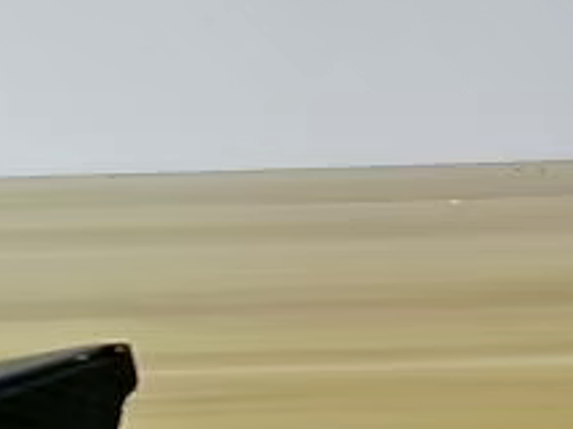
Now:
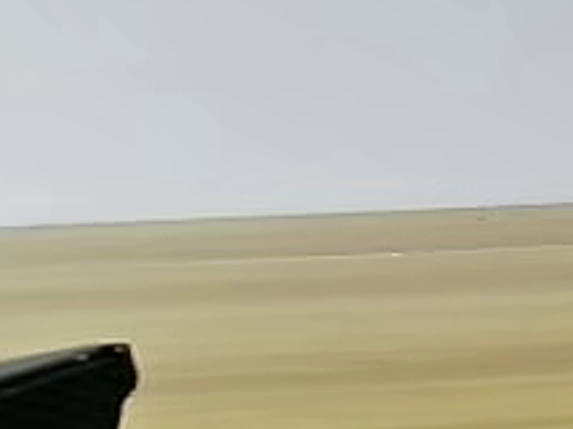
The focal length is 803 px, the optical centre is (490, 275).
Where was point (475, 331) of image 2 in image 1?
[518, 270]
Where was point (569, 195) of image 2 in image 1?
out of view
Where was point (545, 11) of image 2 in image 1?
out of view
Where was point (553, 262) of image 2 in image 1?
out of view
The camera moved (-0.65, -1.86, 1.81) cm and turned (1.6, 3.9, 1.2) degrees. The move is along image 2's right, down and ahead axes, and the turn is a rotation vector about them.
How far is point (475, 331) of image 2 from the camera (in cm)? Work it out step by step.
In image 1: (518, 270)
Lens distortion: small
With the camera's turn undone = (518, 270) rotated by (-1.6, -3.9, -1.2) degrees = (463, 292)
Parallax in y = 292 - 331 = -39 px
Pixels from centre = 292 - 275 = 17 px
Depth = (focal length * move down - pixels from centre * move ahead) / parallax = (803 * (-1.86) - 17 * 1.81) / (-39) = (-1493.58 - 30.77) / (-39) = -1524.35 / (-39) = 39.1 cm
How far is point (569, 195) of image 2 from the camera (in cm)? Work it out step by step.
In image 1: out of view, so can't triangulate
Depth ≈ 58.5 cm
